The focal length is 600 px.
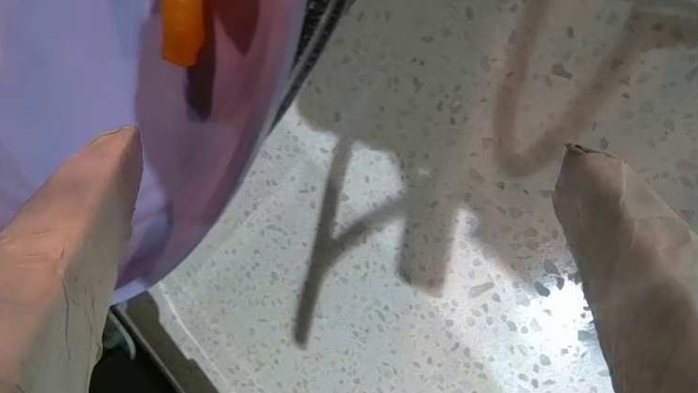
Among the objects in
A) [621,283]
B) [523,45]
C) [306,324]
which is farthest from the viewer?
[306,324]

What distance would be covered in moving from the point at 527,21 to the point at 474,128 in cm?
3.2

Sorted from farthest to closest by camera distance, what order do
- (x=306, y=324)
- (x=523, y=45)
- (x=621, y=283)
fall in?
(x=306, y=324), (x=523, y=45), (x=621, y=283)

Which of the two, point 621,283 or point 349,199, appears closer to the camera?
point 621,283

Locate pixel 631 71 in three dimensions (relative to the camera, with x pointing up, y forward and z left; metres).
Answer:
(0.030, 0.151, -0.068)

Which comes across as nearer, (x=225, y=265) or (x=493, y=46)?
(x=493, y=46)

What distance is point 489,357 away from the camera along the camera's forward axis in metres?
0.194

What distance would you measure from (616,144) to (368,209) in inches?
2.93

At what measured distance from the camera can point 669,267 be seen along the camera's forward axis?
0.098m

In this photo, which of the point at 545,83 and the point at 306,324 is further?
the point at 306,324

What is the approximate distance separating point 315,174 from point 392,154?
29 mm

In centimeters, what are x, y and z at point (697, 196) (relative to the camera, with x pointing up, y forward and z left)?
(0.0, 15.4, -8.5)

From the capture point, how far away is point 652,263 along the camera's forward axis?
0.329 ft

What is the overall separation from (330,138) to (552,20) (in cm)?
7.4

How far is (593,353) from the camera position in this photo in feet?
0.588

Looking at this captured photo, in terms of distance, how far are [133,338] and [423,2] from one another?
0.663 ft

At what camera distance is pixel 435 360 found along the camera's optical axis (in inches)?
8.02

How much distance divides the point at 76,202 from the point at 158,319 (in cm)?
17.9

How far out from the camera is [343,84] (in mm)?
187

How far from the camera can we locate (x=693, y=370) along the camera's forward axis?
0.088m

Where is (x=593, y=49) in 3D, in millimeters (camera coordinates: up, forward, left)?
(37, 153, -60)

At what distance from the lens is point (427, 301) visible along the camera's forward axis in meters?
0.198

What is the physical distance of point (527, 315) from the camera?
0.184 metres
